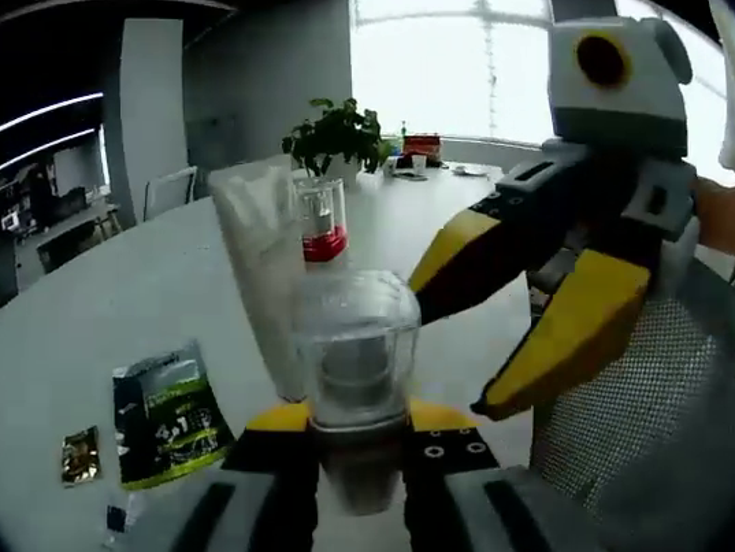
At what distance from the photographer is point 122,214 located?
205.6cm

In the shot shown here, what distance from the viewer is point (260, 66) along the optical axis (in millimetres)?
2264

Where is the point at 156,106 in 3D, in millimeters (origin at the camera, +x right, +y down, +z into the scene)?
(-1993, -1607, 1829)

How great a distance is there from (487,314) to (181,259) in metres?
0.548

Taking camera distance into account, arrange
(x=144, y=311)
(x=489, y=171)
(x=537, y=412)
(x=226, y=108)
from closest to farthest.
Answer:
1. (x=537, y=412)
2. (x=144, y=311)
3. (x=489, y=171)
4. (x=226, y=108)

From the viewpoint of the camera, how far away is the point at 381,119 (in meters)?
2.242

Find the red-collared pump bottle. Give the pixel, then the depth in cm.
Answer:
(320,225), 18.3 cm

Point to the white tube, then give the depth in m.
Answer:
(260, 266), 0.133 m

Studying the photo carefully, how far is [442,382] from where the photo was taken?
234mm

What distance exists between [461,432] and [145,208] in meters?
1.254

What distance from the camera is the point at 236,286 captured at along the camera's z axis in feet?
1.278

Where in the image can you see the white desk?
[82, 328]

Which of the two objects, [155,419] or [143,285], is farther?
[143,285]

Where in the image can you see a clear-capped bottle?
(353, 355)

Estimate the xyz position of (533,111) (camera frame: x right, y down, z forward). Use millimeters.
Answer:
(1321, -1289, 1736)

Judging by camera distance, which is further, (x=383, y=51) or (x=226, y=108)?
(x=226, y=108)

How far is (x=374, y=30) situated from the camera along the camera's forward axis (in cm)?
184.1

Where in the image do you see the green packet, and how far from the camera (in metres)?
(169, 417), 0.187 metres

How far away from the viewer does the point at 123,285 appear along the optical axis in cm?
40.4

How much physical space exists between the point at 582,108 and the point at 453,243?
97mm

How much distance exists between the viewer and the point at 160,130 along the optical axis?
1982 millimetres

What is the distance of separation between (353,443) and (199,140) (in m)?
3.874
